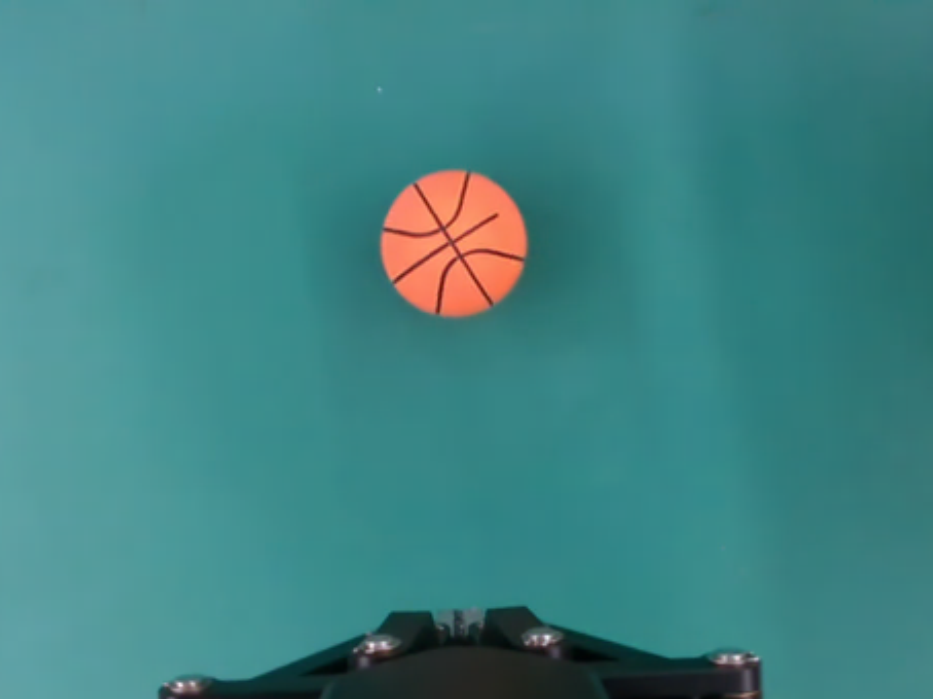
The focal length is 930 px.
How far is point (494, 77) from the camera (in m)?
0.410
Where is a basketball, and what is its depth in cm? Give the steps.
Position in the image: (455, 229)
Edges: (454, 171), (454, 315)
Apparent size = 315 - 171 = 144 px
Actual size: about 5.8 cm
Distance from the camera = focal length * actual size / apparent size = 930 * 5.8 / 144 = 37.5 cm
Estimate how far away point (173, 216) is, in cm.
42.2
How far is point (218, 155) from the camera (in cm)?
41.8
